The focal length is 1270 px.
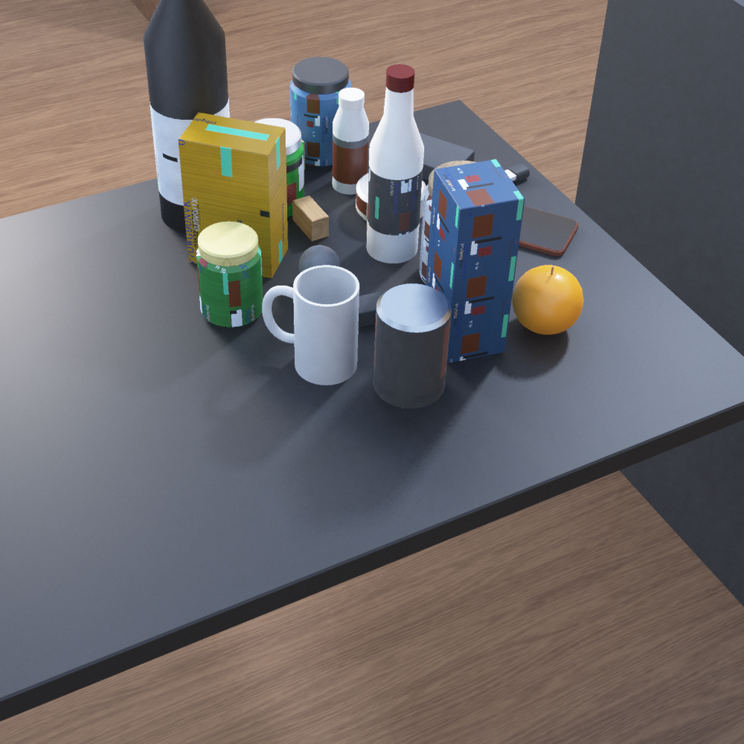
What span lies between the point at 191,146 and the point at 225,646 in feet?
2.678

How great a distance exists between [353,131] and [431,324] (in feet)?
1.259

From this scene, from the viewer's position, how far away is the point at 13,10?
3.289m

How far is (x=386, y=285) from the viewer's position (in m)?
1.440

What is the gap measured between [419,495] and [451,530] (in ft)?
0.150

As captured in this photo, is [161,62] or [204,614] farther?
[161,62]

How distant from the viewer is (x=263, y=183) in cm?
135.8

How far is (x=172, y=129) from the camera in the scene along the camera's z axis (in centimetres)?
140.7

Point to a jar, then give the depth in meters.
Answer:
(317,105), 1.546 meters

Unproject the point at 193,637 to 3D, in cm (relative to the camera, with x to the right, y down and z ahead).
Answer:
(-15.5, 23.0, 110.3)

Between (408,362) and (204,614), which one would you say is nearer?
(204,614)

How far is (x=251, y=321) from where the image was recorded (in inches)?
54.20

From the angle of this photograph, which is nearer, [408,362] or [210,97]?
[408,362]

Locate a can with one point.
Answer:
(411, 345)

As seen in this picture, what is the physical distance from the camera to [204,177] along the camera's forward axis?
1.374 meters

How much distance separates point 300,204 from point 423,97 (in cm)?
160.3

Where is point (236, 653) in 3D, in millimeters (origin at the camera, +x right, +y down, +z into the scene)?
(-196, 409, 1848)

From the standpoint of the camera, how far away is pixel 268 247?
4.639 ft

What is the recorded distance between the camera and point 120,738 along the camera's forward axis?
5.712 feet
